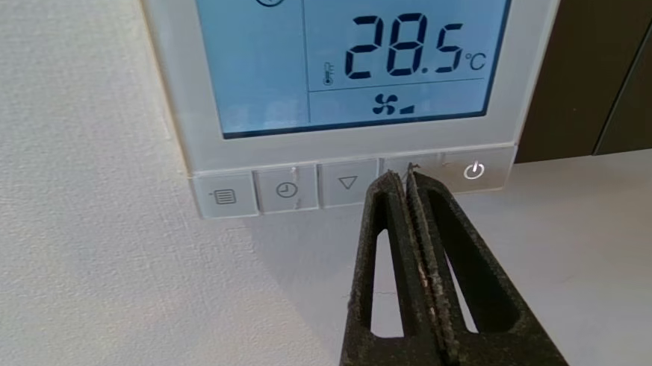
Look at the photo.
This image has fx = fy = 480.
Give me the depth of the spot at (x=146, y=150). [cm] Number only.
14.1
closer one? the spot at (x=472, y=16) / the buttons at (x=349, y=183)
spot at (x=472, y=16)
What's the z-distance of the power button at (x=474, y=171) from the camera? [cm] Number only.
13.4
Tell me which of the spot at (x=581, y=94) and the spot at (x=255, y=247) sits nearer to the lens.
spot at (x=581, y=94)
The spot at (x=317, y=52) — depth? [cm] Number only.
11.0
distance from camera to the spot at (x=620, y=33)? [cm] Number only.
12.2
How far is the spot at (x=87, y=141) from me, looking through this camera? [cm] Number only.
13.6
